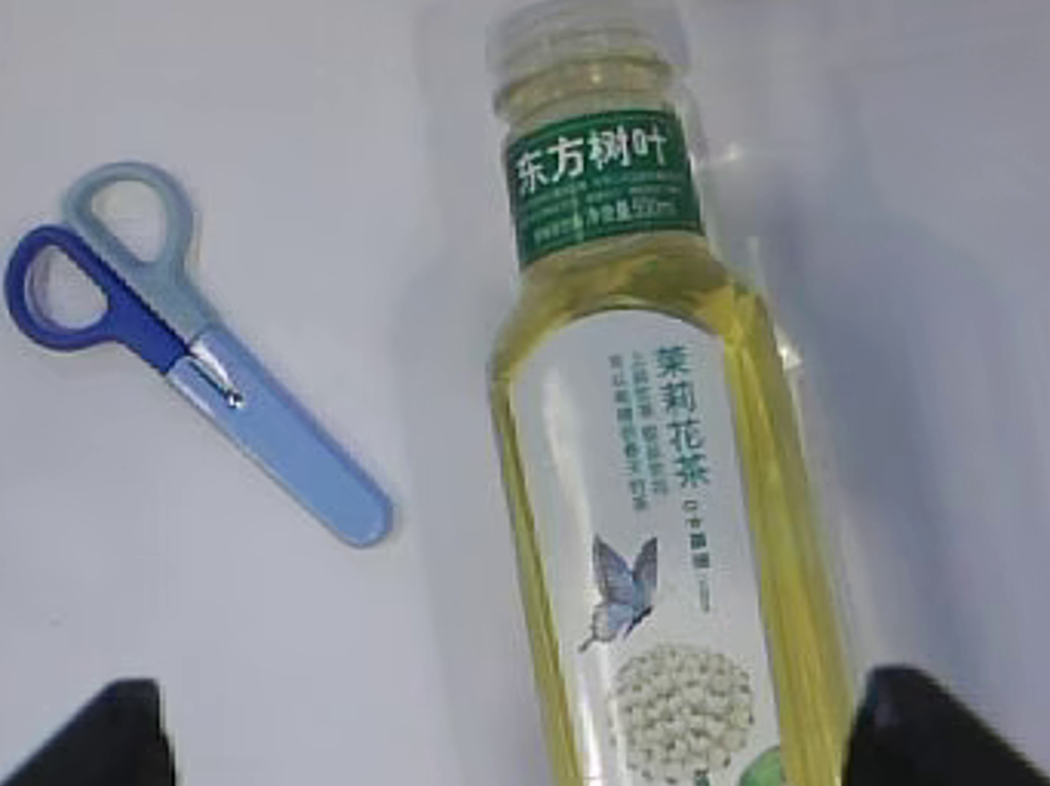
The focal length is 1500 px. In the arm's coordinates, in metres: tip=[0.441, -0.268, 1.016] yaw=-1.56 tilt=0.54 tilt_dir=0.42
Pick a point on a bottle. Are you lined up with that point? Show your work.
Bottle: pixel (661, 591)
Where the gripper would land: (690, 592)
Gap right in the picture: about -0.006 m
Gap up in the picture: about 0.000 m
Picture right, in the arm's axes = (cos(yaw), sin(yaw)) = (cos(-1.56), sin(-1.56)) = (0.011, -1.000)
Picture up, in the arm's axes = (-sin(yaw), cos(yaw)) = (1.000, 0.011)
Move = gap right * picture right + gap up * picture up = -0.006 * (0.011, -1.000) + 0.000 * (1.000, 0.011) = (0.000, 0.006) m
Goal = tip + move = (0.441, -0.268) + (0.000, 0.006) = (0.441, -0.262) m
Distance to move = sqrt(0.000^2 + 0.006^2) = 0.006 m
Lined up (within 0.02 m)? 0.006 < 0.02, so yes
